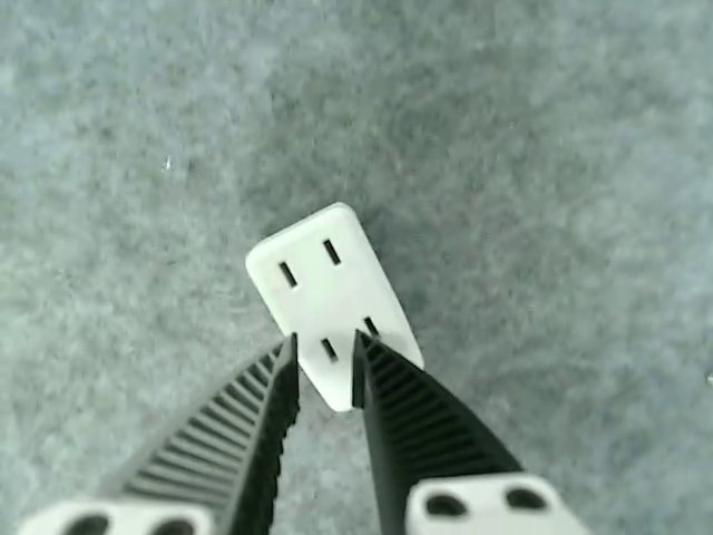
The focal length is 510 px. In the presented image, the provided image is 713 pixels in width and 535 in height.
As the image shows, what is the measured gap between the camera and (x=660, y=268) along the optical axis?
134mm

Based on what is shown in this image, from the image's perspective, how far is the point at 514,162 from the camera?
0.13m

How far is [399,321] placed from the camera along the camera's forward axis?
122 mm

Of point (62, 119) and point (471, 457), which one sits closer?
point (471, 457)

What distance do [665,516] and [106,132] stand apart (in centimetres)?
18.3

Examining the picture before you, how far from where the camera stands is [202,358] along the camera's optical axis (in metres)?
0.14

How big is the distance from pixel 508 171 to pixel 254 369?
0.262 ft

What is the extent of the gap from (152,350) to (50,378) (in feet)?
0.09

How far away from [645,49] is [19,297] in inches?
6.76

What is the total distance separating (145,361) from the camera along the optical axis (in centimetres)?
13.6

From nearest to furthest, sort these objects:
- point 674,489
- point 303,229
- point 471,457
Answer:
point 471,457 → point 303,229 → point 674,489

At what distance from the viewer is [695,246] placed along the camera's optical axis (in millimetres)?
133

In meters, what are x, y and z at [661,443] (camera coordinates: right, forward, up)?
(0.088, 0.141, -0.050)

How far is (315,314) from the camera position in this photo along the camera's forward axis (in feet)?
0.40

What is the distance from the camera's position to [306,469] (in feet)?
0.45

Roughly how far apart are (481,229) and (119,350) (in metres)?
0.10

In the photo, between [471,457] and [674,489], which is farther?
[674,489]

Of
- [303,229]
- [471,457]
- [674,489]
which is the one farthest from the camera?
[674,489]

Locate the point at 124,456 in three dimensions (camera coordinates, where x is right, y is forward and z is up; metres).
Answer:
(-0.060, 0.138, -0.053)

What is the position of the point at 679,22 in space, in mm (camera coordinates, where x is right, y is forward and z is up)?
(83, 126, 60)

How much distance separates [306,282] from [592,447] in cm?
9.2

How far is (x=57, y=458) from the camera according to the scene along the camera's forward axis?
0.452ft
